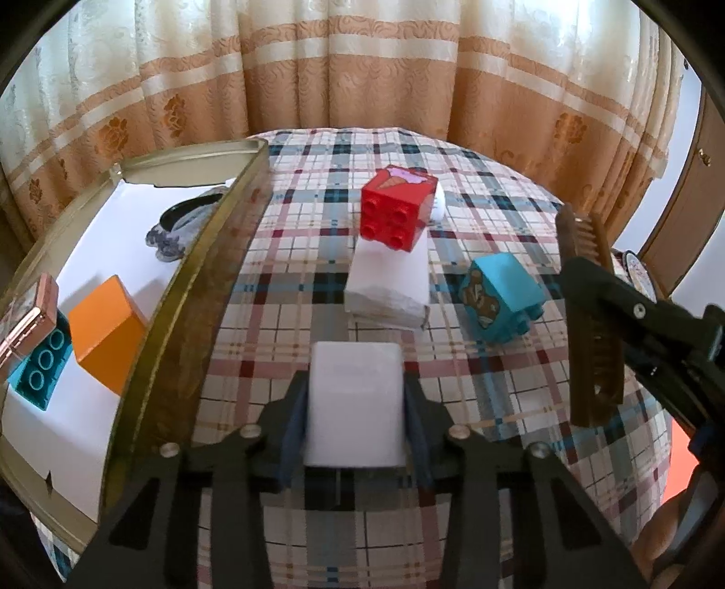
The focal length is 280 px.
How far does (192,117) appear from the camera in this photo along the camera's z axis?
0.346 metres

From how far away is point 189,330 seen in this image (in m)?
0.109

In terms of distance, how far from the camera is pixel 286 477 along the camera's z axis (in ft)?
0.224

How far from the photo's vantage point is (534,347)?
14.0 centimetres

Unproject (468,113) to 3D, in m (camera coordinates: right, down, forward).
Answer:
(0.189, -0.325, 0.346)

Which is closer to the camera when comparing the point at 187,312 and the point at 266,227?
the point at 187,312

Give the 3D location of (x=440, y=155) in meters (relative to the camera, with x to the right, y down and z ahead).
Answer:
(0.103, -0.184, 0.281)

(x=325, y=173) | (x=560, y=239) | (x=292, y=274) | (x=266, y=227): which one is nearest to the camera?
(x=560, y=239)

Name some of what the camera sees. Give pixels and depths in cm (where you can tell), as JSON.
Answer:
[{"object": "shiny copper-coloured case", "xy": [27, 321]}, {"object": "dark patterned dish", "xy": [186, 226], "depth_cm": 13.9}, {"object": "teal studded brick", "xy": [38, 367]}, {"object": "light-blue bear-printed brick", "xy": [496, 297], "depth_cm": 12.8}, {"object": "gold-rimmed tray", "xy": [217, 253], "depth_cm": 13.4}, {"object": "flat white box", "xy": [389, 285], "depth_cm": 13.3}]

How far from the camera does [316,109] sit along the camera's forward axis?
342 millimetres

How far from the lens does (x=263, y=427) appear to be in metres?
0.079

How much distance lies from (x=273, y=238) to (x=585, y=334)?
197 millimetres

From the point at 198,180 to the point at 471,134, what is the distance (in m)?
0.421

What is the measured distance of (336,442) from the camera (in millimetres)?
97

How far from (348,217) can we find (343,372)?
0.138 metres

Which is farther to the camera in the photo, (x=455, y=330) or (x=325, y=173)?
(x=325, y=173)

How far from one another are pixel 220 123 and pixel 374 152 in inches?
12.00

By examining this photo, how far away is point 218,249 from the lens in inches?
5.25
